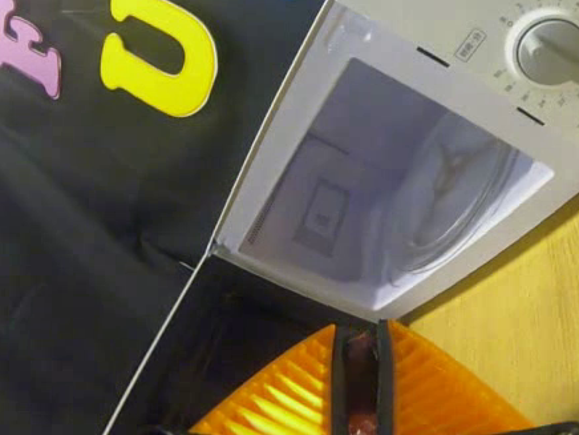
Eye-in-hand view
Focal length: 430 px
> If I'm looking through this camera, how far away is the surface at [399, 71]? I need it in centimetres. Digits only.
24.4
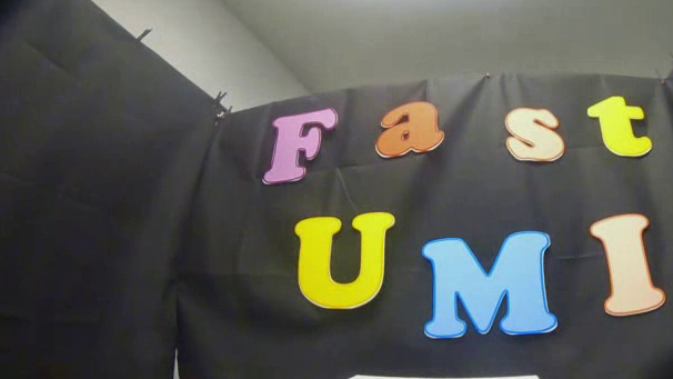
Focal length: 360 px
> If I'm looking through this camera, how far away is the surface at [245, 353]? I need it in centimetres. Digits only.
99.5
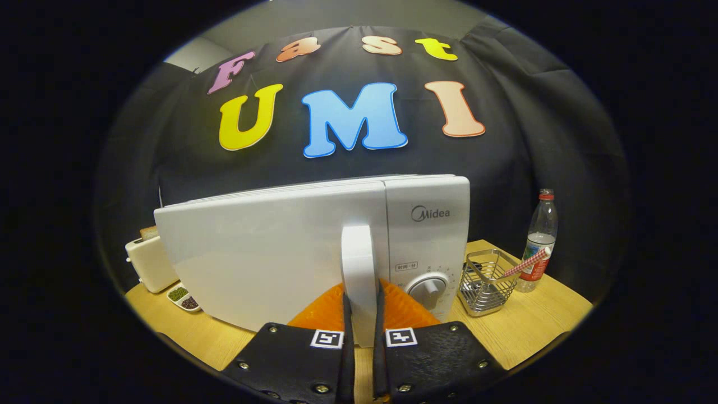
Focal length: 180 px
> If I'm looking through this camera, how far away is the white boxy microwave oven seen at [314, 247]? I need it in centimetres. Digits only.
13.5
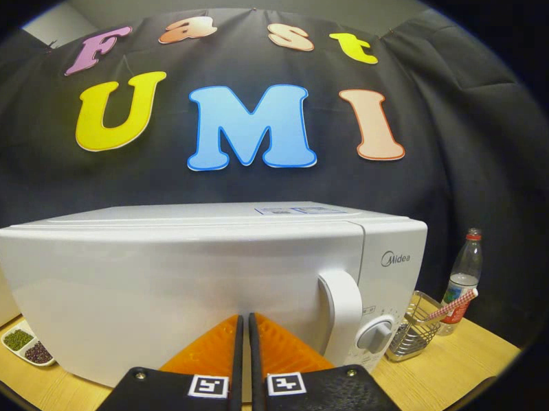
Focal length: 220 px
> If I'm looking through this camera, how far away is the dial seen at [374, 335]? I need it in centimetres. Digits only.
14.7
